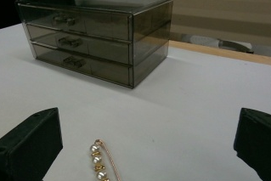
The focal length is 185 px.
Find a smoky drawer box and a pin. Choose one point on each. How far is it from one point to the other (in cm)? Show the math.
Smoky drawer box: at (97, 36), depth ≈ 25.8 cm
Pin: at (103, 175), depth ≈ 16.0 cm
Gap across the image ≈ 15.7 cm
Depth gap = 25.8 - 16.0 = 9.8 cm
Straight-line distance = sqrt(gap across the image^2 + depth gap^2) = sqrt(15.7^2 + 9.8^2) = 18.5 cm
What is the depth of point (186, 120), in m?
0.22
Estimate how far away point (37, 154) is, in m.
0.07
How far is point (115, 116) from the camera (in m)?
0.23
